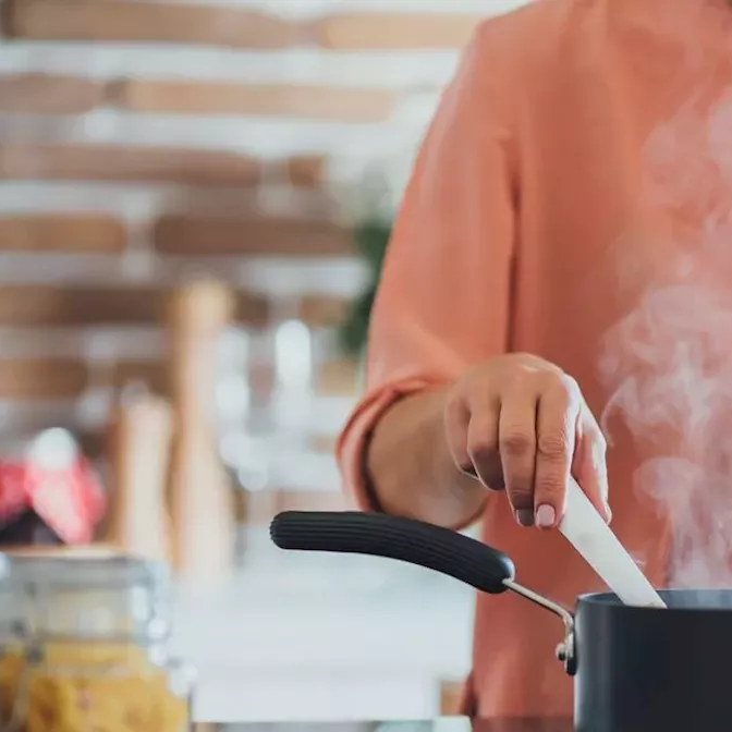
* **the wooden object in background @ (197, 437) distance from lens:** 2750 millimetres
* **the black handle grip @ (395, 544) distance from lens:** 1227 millimetres
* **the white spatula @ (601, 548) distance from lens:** 1235 millimetres
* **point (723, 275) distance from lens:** 1646 millimetres
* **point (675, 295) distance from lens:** 1645 millimetres
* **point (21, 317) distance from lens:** 2828 millimetres
